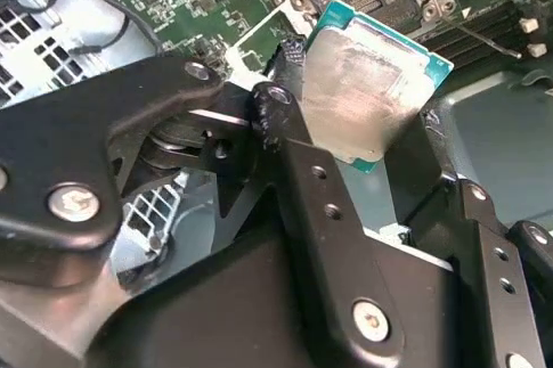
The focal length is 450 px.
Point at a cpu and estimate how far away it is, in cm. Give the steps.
Location: (366, 90)
Edges: (305, 59), (410, 119)
Apparent span = √((410 − 305)² + (119 − 59)²) = 121 px
Physical span ≈ 4.0 cm
Distance from the camera = focal length × physical span / apparent span = 450 × 4.0 / 121 = 14.9 cm
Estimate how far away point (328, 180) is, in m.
0.086
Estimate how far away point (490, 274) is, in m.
0.085
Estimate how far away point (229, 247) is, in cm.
7.3
